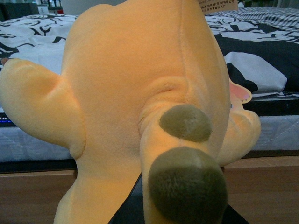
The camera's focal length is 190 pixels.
Determine the distance from point <139, 112> to the orange-yellow plush toy at <140, 93>. I need it in cm.
Answer:
Approximately 0.9 cm.
4 cm — is the orange-yellow plush toy at <140, 93> closer than that to the camera?
Answer:
No.
Range to point <45, 157>? I need it in cm.
Answer:
Approximately 23.2 cm.
Judging from the image, how far is point <175, 117> from point <258, 196>? I need it in cm.
Answer:
Approximately 27.9 cm.
